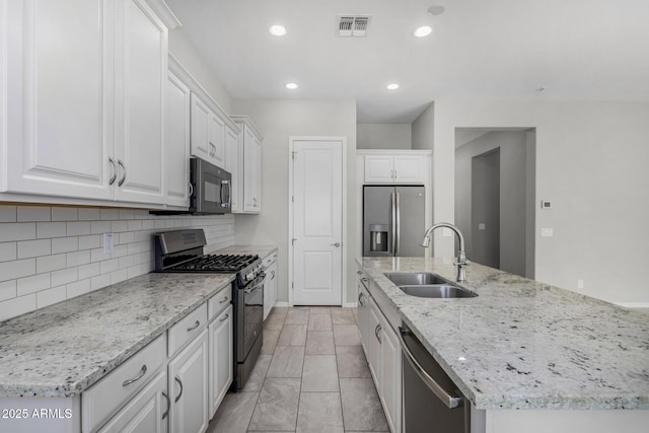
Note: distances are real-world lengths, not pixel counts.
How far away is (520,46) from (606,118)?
8.47ft

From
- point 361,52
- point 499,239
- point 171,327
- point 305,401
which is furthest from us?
point 499,239

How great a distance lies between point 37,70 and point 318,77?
10.1 ft

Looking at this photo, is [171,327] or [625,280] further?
[625,280]

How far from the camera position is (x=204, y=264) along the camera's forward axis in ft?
7.73

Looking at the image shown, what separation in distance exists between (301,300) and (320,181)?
1.75 m

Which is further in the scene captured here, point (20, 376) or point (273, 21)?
point (273, 21)

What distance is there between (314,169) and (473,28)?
241 centimetres

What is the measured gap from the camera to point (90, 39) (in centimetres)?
115

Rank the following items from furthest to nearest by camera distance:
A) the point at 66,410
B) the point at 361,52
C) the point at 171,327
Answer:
the point at 361,52 → the point at 171,327 → the point at 66,410

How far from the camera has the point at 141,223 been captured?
6.83 ft

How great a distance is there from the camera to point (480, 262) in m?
6.40

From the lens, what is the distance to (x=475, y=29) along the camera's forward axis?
2.67 m

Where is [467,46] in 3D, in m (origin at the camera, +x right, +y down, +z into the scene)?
(1.42, -1.69, 2.94)

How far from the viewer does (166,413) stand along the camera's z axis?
4.00ft

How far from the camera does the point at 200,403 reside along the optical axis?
1.56m

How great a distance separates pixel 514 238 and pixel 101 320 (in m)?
5.62

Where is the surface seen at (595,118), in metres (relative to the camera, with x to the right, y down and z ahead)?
(3.95, -1.43, 4.32)

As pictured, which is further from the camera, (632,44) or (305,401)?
(632,44)

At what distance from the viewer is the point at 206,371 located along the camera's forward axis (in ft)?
5.41

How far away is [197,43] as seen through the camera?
291cm

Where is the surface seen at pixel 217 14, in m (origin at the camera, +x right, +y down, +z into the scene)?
(-0.90, -1.69, 2.48)

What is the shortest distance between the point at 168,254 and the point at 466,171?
6.20 m
